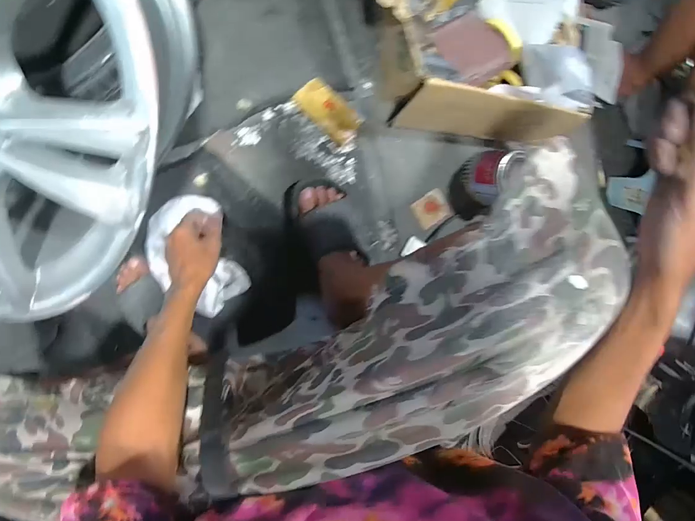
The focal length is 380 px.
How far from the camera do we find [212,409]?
324 millimetres

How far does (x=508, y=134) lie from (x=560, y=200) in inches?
18.23

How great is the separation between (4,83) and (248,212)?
1.493 ft

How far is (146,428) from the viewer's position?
29.5 centimetres

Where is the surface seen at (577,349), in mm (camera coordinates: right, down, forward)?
(189, 70, 259)

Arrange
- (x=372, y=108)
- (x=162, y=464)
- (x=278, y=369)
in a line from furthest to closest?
(x=372, y=108), (x=278, y=369), (x=162, y=464)

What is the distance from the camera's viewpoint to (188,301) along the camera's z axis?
16.83 inches

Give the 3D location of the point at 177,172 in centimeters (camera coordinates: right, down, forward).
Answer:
(-29.2, -15.5, 59.9)

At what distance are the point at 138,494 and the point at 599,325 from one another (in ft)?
1.252

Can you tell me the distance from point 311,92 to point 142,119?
0.384m

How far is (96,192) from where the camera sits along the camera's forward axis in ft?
0.973

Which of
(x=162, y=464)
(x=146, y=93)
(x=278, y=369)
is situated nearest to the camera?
(x=146, y=93)

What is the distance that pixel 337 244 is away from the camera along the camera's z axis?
0.637 m

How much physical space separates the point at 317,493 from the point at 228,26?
690mm

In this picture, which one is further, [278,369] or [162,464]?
[278,369]

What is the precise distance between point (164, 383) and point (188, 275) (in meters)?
0.159

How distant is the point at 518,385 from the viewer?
0.279 m

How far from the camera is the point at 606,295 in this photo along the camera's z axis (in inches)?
9.11

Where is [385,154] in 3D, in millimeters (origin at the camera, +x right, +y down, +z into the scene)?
(74, -194, 683)

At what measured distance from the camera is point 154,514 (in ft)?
0.709

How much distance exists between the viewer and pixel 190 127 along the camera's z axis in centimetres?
58.1

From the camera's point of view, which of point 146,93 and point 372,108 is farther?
point 372,108
